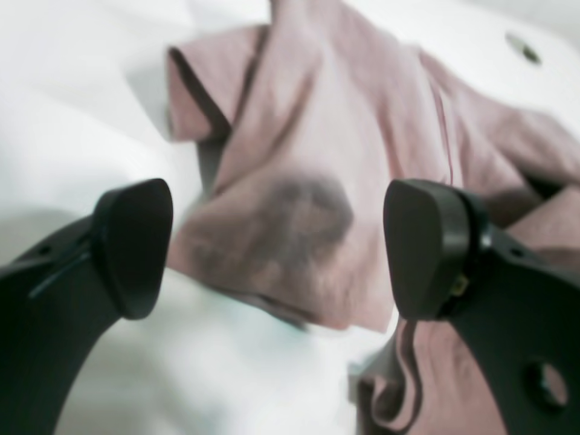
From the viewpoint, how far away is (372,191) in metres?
0.141

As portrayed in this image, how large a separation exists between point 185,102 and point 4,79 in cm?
7.7

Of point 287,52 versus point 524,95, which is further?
point 524,95

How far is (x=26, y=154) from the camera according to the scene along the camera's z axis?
129mm

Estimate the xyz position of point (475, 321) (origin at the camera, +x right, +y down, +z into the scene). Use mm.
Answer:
(42, 23, 74)

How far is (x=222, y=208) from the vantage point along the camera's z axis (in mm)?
136

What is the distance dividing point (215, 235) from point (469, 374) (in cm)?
12.9

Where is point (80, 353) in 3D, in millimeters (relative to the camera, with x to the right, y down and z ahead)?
(-45, 29, 69)

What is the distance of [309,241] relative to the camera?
0.439 ft

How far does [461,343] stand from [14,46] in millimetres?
247

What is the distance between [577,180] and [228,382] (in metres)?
0.194

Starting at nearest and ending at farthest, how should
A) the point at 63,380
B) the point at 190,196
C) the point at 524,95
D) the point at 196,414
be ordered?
the point at 63,380
the point at 196,414
the point at 190,196
the point at 524,95

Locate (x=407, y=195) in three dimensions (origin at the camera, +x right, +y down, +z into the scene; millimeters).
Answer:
(30, -6, 86)

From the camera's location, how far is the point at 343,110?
14.5 centimetres

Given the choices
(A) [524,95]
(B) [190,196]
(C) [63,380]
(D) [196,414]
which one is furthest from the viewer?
(A) [524,95]

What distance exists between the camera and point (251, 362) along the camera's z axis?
12.8 centimetres

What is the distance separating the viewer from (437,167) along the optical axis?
6.00 inches

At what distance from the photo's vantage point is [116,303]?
0.080 m

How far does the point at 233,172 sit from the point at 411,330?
0.357 feet

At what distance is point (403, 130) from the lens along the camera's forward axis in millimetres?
151

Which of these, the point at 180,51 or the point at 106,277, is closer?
the point at 106,277

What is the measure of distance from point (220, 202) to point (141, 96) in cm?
7.5

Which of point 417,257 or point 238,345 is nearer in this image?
point 417,257
